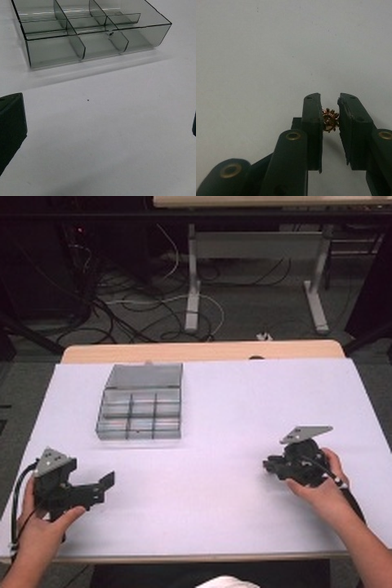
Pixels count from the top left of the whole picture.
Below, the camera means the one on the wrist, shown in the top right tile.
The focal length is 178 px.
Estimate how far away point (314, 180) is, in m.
0.12
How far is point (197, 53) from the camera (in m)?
0.17
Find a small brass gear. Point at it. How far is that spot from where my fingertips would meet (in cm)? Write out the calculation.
Where the fingertips would meet: at (328, 108), depth ≈ 11.2 cm
Small brass gear: at (329, 119), depth ≈ 10.1 cm
Ahead = object depth − fingertip depth = 10.1 − 11.2 = -1.1 cm
Right of the fingertips ≈ 0.0 cm
Down from the fingertips ≈ 0.6 cm
Total distance = √(ahead² + right² + down²) = √((-1.1)² + 0.0² + 0.6²) = 1.3 cm
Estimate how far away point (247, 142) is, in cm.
13.0
